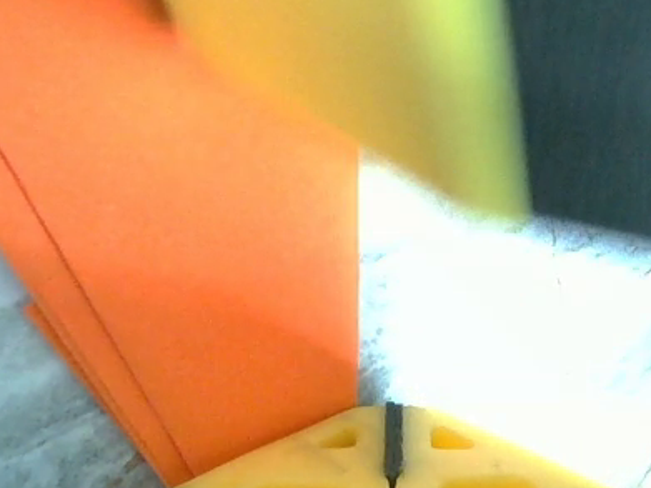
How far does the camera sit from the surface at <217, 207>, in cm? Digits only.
7.2
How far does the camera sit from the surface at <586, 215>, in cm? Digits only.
3.9
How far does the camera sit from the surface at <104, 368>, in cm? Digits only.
7.0
